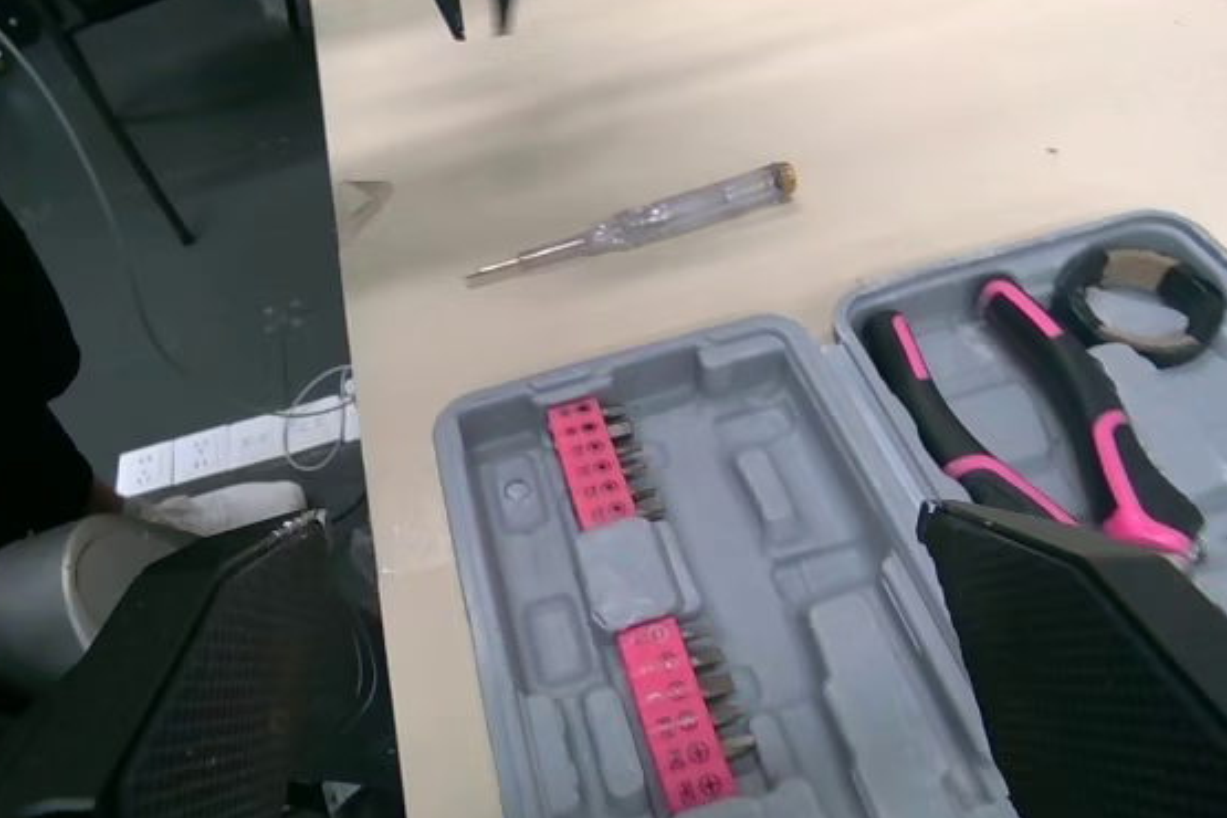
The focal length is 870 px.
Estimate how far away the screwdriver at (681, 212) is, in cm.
32.9
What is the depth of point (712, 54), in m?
0.397
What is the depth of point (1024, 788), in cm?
8.1
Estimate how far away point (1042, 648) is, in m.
0.075
